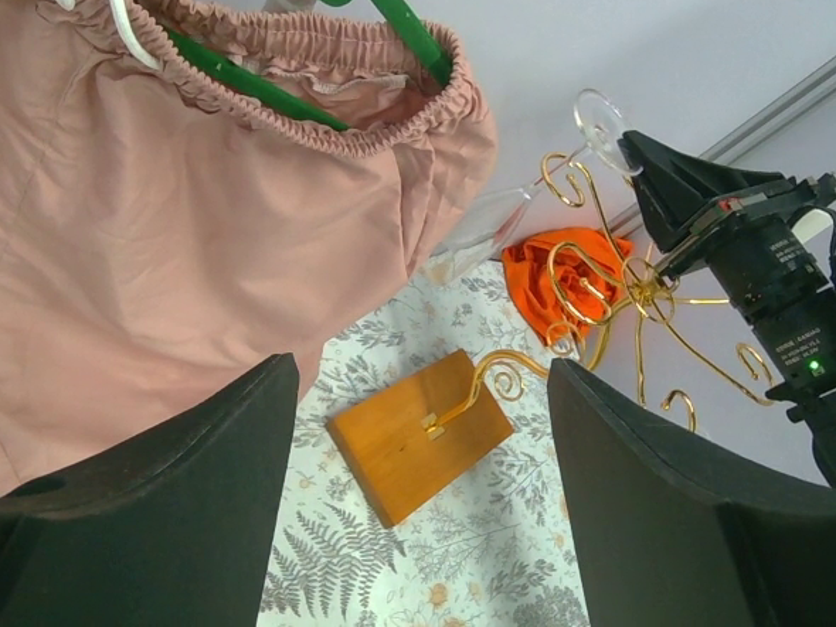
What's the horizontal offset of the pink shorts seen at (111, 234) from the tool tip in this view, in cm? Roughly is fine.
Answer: left 18 cm
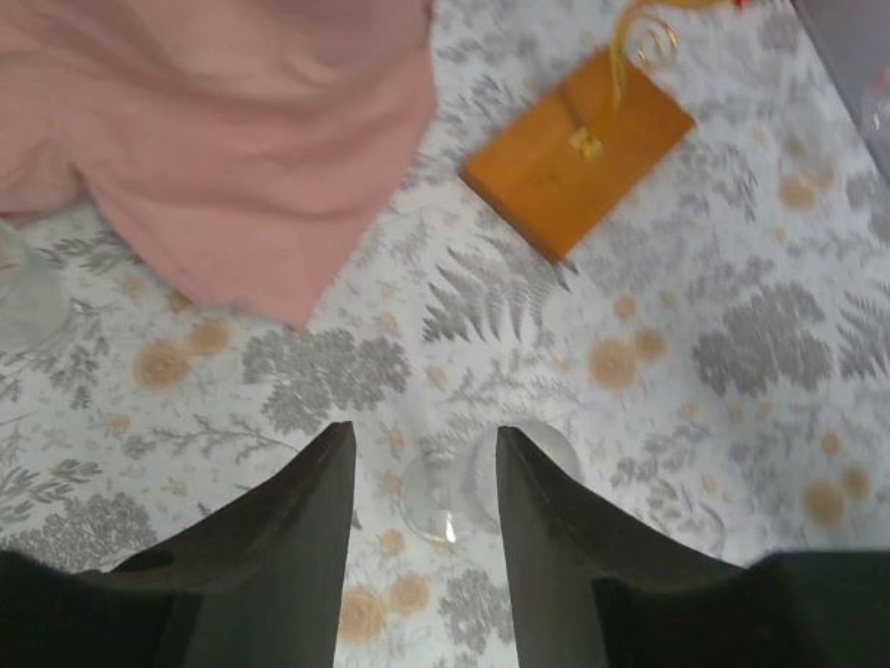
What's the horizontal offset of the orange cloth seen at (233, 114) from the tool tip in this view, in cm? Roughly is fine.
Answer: left 15 cm
